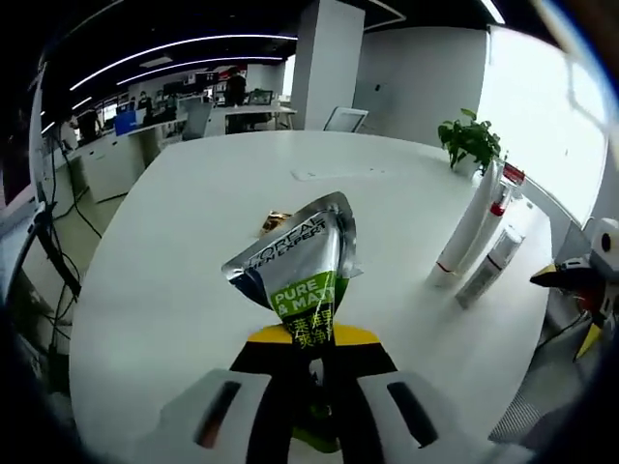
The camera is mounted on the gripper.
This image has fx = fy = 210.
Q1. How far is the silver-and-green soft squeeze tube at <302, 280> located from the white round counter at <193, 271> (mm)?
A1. 194

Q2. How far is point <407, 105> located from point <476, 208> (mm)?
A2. 3048

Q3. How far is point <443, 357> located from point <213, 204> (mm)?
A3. 426

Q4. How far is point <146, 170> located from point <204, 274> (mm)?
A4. 536

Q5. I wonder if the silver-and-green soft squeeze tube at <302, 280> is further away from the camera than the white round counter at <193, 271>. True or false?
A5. false

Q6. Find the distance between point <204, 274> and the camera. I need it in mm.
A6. 225

